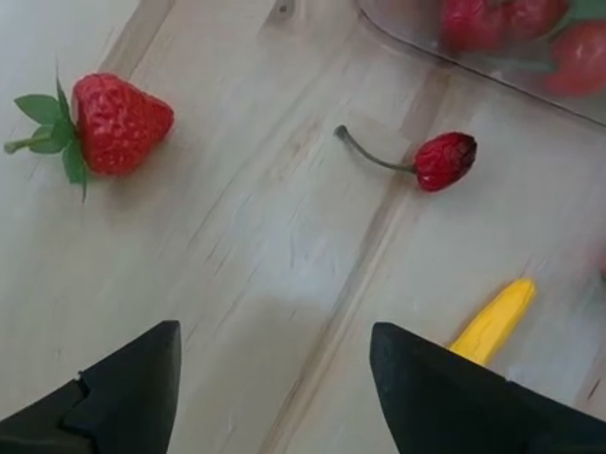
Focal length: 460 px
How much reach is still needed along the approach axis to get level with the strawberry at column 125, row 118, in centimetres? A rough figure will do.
5
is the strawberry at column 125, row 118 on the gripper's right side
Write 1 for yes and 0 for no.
0
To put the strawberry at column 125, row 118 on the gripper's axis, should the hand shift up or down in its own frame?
up
